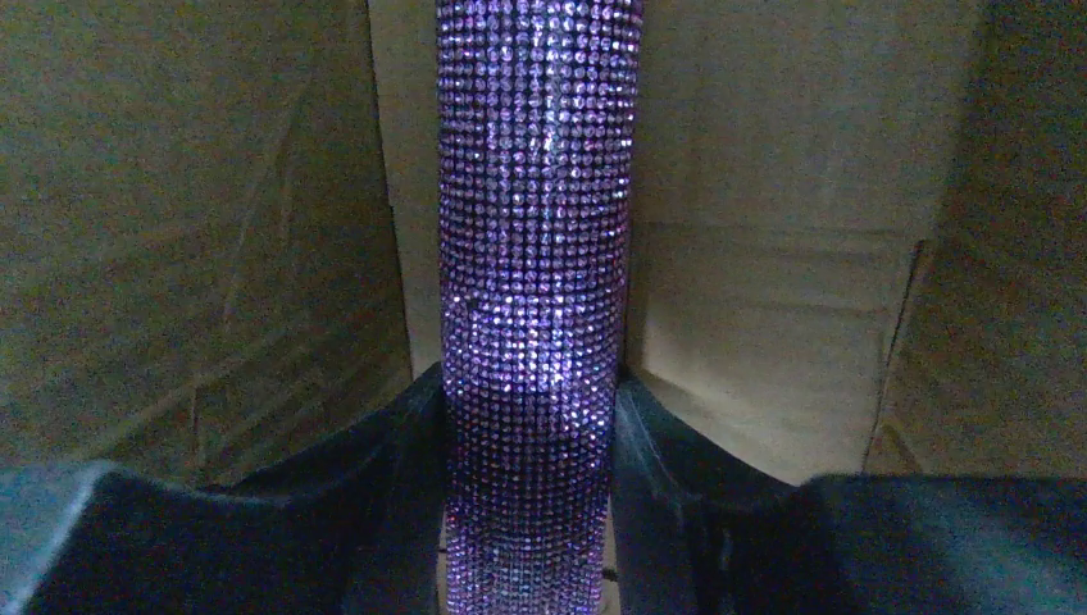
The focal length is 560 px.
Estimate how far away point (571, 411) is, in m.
0.112
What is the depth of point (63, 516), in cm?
3.2
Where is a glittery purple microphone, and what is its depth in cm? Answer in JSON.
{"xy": [539, 192], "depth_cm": 9.9}
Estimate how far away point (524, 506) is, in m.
0.111
